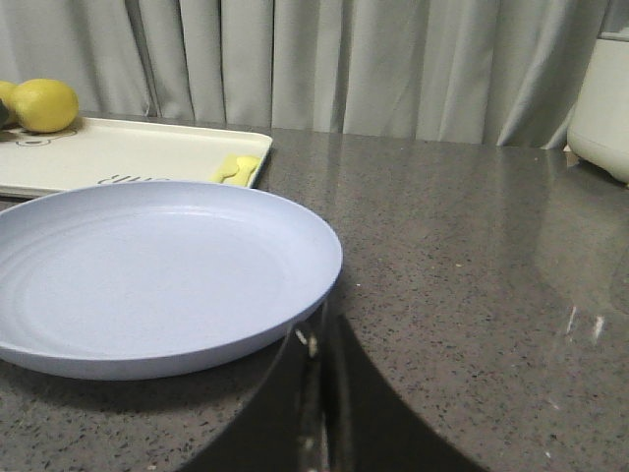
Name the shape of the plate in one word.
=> Round
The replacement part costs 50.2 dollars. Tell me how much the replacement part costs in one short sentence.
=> The replacement part costs 50.2 dollars.
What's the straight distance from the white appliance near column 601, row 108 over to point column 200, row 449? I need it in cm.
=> About 59.8 centimeters.
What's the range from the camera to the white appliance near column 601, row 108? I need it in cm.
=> About 58.5 centimeters.
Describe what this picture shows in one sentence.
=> A pale plate sits on a speckled brown countertop in front of a gripper, with a cream-coloured tray holding yellow objects behind it and a light grey curtain in the background.
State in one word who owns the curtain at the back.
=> Unknown
